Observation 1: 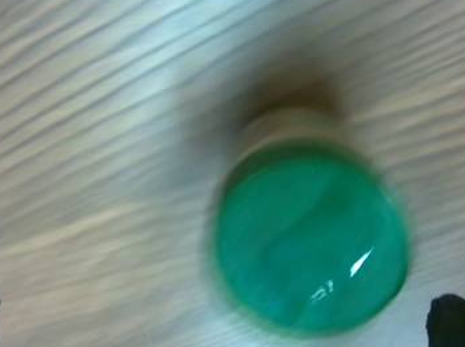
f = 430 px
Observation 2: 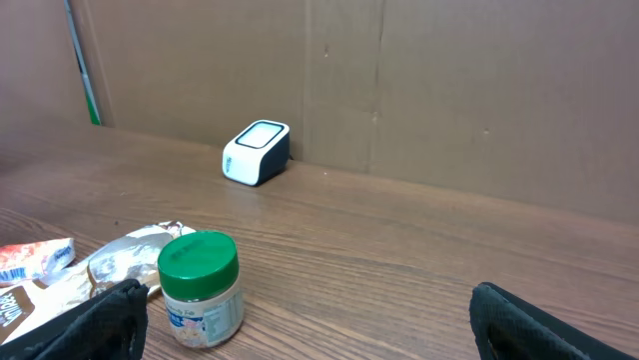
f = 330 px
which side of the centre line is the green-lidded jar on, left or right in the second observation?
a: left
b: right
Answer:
a: left
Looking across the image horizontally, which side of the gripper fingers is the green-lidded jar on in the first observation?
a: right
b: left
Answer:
a: right
